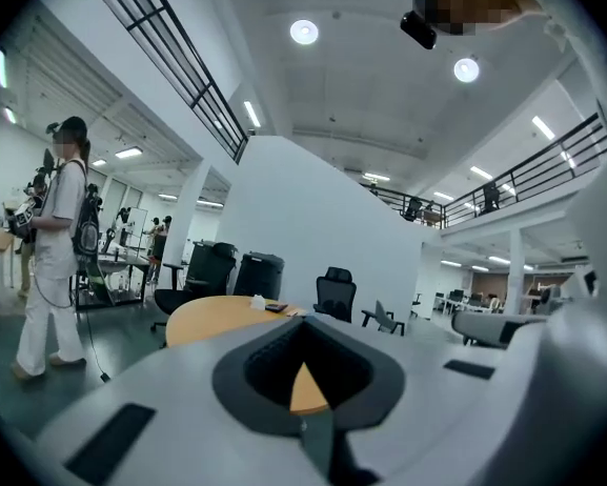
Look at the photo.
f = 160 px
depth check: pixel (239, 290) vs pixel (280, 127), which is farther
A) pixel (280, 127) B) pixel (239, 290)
A)
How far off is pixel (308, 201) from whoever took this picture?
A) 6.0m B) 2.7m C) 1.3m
B)
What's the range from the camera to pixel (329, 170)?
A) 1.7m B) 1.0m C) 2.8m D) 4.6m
C)
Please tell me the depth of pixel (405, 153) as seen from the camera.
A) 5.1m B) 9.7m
A)
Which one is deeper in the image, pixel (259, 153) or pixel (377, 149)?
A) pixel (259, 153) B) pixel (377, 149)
B)
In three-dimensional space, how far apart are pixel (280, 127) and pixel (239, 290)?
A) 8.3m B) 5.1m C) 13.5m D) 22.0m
B)
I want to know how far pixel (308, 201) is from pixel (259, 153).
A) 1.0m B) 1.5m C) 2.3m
B)
